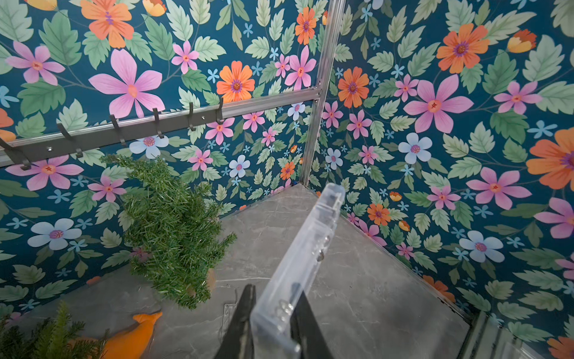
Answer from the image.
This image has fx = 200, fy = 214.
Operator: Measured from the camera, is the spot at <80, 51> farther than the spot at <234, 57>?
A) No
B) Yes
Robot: A) No
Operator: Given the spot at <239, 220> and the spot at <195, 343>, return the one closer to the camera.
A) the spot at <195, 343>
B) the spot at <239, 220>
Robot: A) the spot at <195, 343>
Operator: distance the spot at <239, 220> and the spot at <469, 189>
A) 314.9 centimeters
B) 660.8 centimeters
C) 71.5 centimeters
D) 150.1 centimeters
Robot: C) 71.5 centimeters
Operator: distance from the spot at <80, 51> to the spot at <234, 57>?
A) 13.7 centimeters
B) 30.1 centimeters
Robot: B) 30.1 centimeters
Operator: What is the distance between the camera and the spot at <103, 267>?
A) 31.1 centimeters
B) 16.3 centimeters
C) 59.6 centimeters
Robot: C) 59.6 centimeters
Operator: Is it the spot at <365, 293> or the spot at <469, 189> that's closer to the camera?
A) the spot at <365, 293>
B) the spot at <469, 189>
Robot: B) the spot at <469, 189>
